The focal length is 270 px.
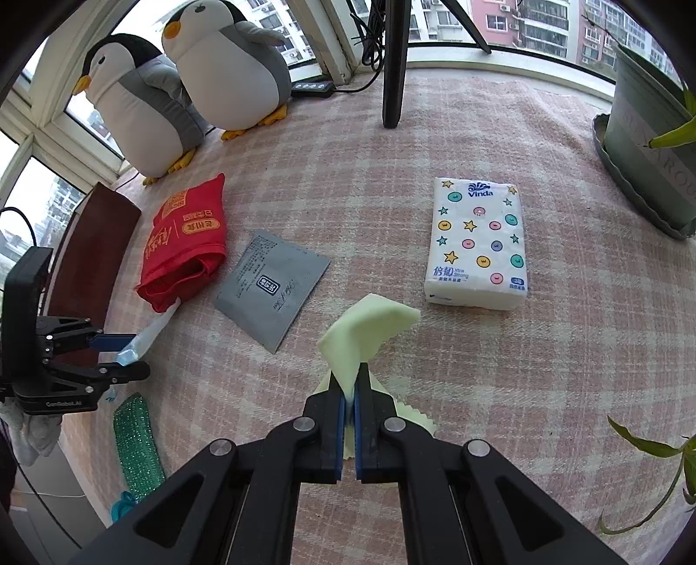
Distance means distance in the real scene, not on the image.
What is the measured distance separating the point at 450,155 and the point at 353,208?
3.59 inches

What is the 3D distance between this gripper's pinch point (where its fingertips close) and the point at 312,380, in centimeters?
4.0

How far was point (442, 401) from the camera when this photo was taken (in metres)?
0.133

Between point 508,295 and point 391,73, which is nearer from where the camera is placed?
point 508,295

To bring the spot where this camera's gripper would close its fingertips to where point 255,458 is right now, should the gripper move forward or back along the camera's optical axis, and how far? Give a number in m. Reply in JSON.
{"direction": "back", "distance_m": 0.065}

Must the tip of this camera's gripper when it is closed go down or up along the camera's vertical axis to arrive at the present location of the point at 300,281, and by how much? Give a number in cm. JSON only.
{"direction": "up", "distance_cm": 5.0}

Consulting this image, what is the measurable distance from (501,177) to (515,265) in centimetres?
9.2

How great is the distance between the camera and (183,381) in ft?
0.628

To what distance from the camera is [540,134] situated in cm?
15.9

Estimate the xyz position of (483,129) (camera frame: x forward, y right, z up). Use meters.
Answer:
(0.178, 0.118, 0.151)

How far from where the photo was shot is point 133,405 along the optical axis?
194 mm

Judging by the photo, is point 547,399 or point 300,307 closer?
point 547,399

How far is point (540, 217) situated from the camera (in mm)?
144

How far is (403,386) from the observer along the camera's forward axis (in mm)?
143

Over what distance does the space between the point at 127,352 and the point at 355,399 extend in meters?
0.219

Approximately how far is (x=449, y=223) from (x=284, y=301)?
4.56 inches

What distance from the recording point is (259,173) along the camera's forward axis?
238 millimetres

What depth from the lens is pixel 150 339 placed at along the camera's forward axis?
0.200 meters

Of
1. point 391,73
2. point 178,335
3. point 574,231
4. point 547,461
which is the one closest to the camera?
point 547,461

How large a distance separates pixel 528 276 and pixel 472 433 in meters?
0.098

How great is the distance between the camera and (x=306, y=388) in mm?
159

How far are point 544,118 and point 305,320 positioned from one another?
0.290 m

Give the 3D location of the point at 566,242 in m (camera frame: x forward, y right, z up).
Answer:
(0.133, 0.145, 0.040)

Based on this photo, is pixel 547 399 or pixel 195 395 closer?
pixel 547 399

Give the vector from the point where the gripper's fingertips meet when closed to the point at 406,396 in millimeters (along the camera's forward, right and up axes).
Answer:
(11, 31, -16)

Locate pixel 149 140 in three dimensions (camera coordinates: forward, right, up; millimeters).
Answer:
(256, -292, 236)

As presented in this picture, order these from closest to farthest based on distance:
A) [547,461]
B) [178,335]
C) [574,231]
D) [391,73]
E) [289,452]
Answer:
[289,452] < [547,461] < [574,231] < [391,73] < [178,335]
